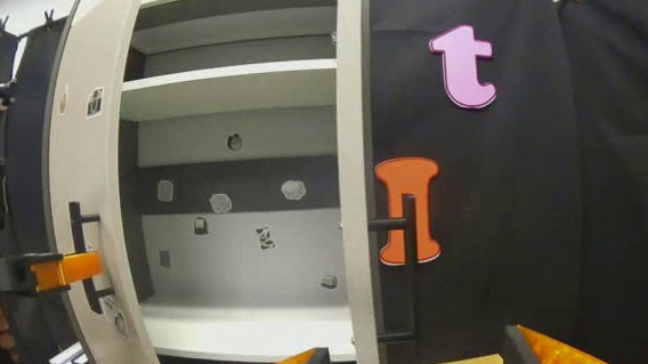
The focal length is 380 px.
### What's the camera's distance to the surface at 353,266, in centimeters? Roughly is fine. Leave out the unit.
21

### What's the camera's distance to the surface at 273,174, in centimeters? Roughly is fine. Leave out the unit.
76

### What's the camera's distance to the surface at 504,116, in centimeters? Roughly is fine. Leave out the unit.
90

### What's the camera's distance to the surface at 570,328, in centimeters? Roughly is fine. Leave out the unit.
85

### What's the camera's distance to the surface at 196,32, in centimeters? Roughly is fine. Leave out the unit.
64

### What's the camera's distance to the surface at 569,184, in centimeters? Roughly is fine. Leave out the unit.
88

